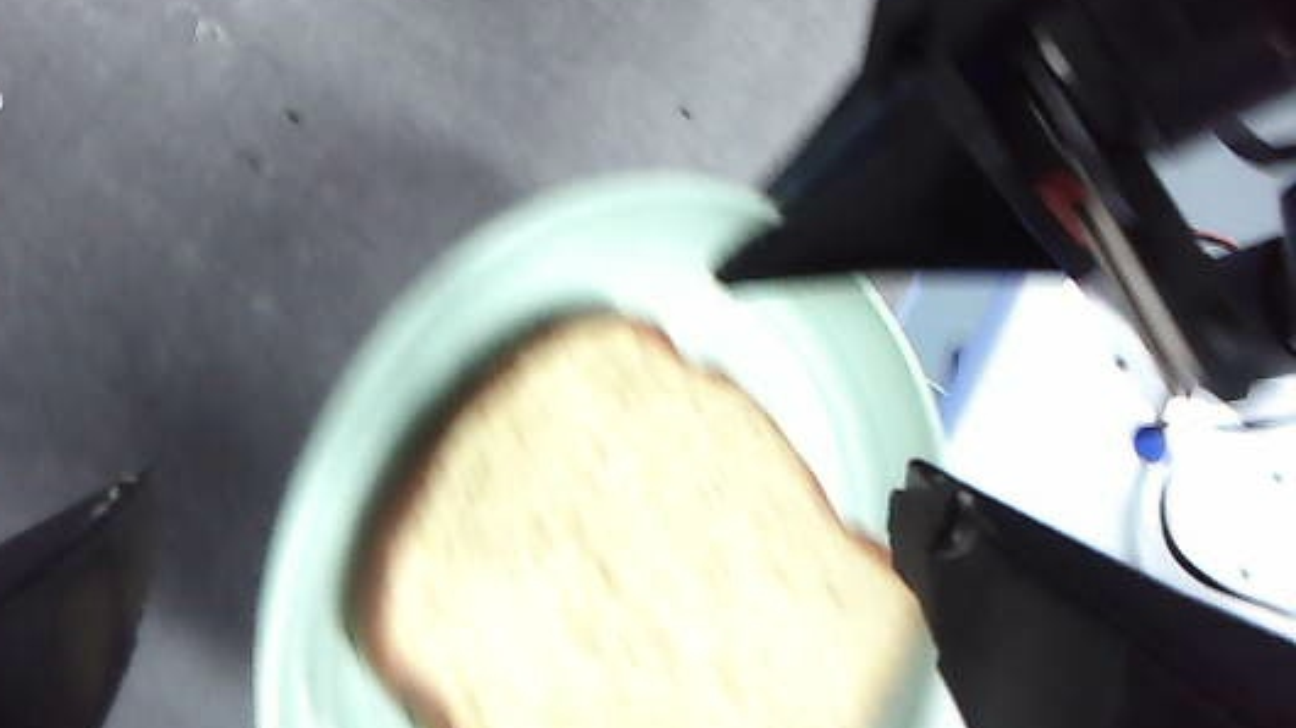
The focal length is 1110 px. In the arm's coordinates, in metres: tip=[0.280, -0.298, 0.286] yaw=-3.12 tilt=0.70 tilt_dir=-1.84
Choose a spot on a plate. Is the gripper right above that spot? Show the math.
Plate: pixel (319, 594)
Going straight down, the gripper lands at: (426, 551)
Offset right in the picture ≈ -0.019 m
Offset up in the picture ≈ -0.008 m
Picture right, in the arm's axes = (cos(yaw), sin(yaw)) = (cos(-3.12), sin(-3.12)) = (-1.000, -0.022)
Picture up, in the arm's axes = (-sin(yaw), cos(yaw)) = (0.022, -1.000)
Move = offset right · picture right + offset up · picture up = -0.019 · (-1.000, -0.022) + (-0.008) · (0.022, -1.000) = (0.019, 0.008) m
Target = tip + move = (0.280, -0.298) + (0.019, 0.008) = (0.299, -0.290) m
Length of the move = √(0.019² + 0.008²) = 0.021 m
Lined up (within 0.02 m)? 0.021 ≥ 0.02, so no
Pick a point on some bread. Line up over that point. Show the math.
Bread: pixel (639, 616)
Going straight down, the gripper lands at: (426, 551)
Offset right in the picture ≈ 0.044 m
Offset up in the picture ≈ -0.012 m
Picture right, in the arm's axes = (cos(yaw), sin(yaw)) = (cos(-3.12), sin(-3.12)) = (-1.000, -0.022)
Picture up, in the arm's axes = (-sin(yaw), cos(yaw)) = (0.022, -1.000)
Move = offset right · picture right + offset up · picture up = 0.044 · (-1.000, -0.022) + (-0.012) · (0.022, -1.000) = (-0.044, 0.011) m
Target = tip + move = (0.280, -0.298) + (-0.044, 0.011) = (0.236, -0.287) m
Length of the move = √((-0.044)² + 0.011²) = 0.045 m
Lined up before moving (within 0.02 m)? 0.045 ≥ 0.02, so no
